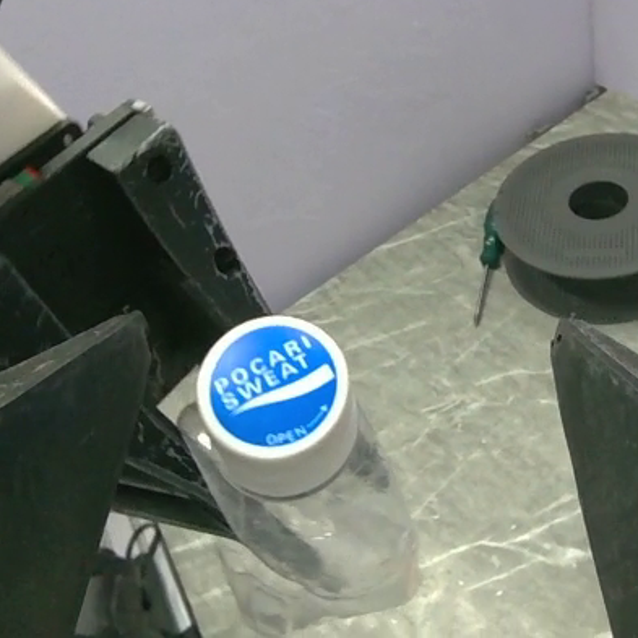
> Planning a pinch grasp on the white cap: how wide is it? [cm]
2.7 cm
> Distance between the white cap at (276, 406) and the black disc at (606, 200) please
[cm]
60.8 cm
> Estimate the camera's range to the bottle. [cm]
16.0 cm
